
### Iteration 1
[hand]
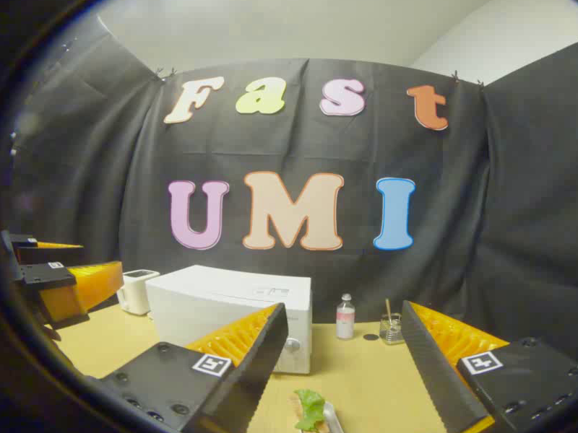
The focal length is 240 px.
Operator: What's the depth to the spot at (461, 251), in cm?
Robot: 74.4 centimeters

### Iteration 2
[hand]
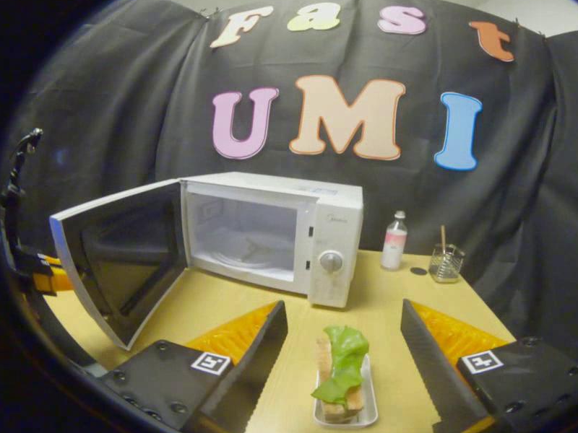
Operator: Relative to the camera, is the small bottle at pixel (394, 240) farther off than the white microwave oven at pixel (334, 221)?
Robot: yep
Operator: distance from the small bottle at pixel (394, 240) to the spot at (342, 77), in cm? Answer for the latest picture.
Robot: 62.3 centimeters
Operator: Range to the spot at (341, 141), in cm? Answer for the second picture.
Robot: 68.3 centimeters
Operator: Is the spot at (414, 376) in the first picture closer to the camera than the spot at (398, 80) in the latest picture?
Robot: yep
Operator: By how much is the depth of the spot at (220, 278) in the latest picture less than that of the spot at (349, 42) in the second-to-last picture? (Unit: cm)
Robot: 83.0 centimeters
